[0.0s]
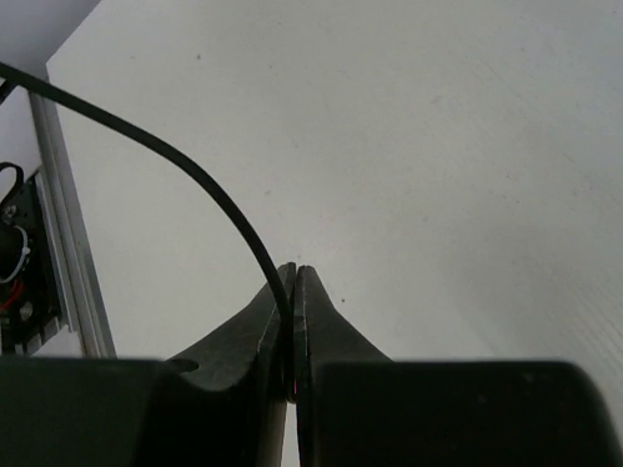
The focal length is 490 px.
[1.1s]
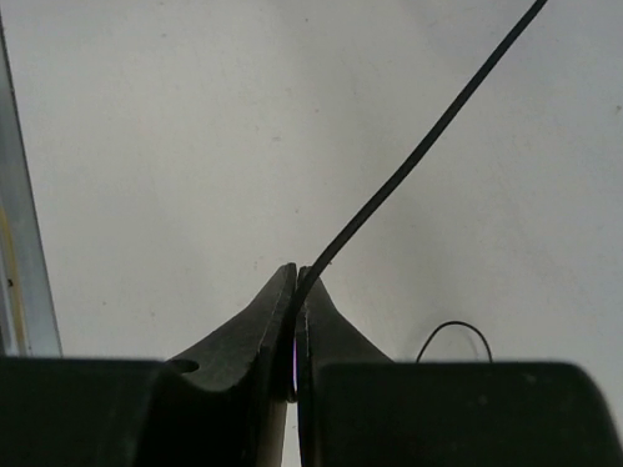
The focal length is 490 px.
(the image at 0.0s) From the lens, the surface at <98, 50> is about 62.6 cm away.
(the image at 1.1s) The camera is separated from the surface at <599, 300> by 41.1 cm.
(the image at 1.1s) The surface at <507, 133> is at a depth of 44.3 cm.
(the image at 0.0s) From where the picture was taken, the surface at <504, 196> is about 30.6 cm away.
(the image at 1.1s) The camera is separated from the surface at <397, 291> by 39.9 cm.
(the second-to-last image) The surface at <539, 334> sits 27.3 cm from the camera.
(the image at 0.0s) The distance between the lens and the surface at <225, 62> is 48.6 cm.
